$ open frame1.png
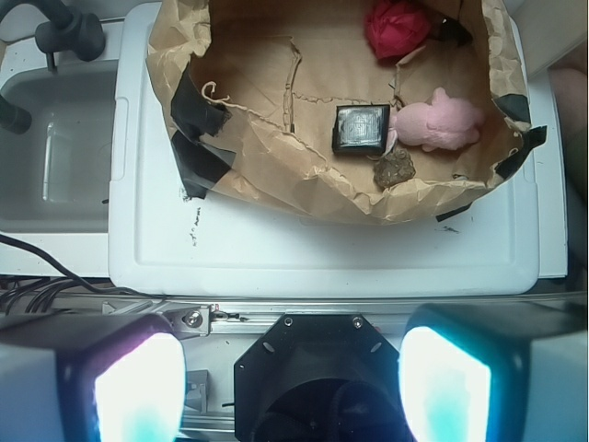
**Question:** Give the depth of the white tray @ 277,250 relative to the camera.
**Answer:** It's 29.2 centimeters away.

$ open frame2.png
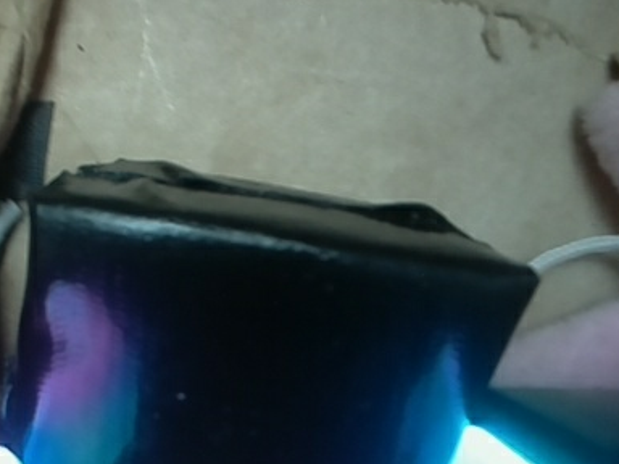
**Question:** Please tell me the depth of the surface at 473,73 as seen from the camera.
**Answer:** Depth: 8.0 centimeters.

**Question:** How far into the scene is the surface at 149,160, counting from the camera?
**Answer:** Around 7.4 centimeters.

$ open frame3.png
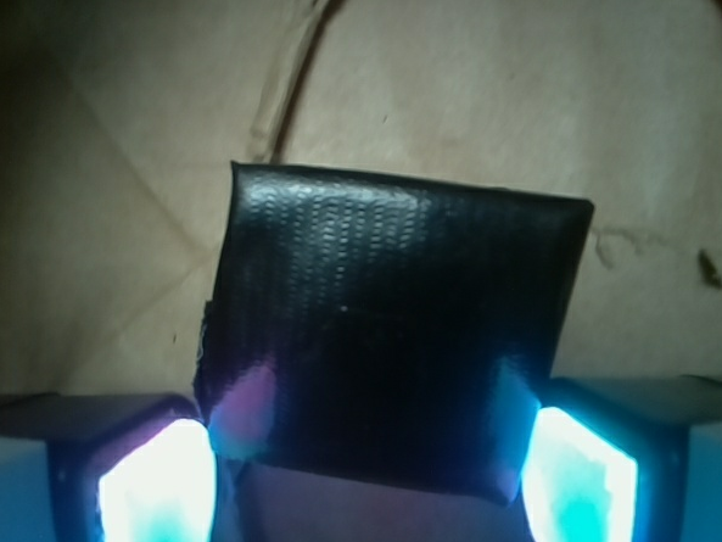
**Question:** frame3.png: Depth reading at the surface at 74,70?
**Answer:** It's 8.3 centimeters away.

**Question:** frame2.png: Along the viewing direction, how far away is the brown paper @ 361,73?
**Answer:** Roughly 7.9 centimeters from the viewpoint.

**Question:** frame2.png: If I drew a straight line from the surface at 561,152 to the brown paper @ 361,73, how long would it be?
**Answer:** I get 3.0 centimeters.

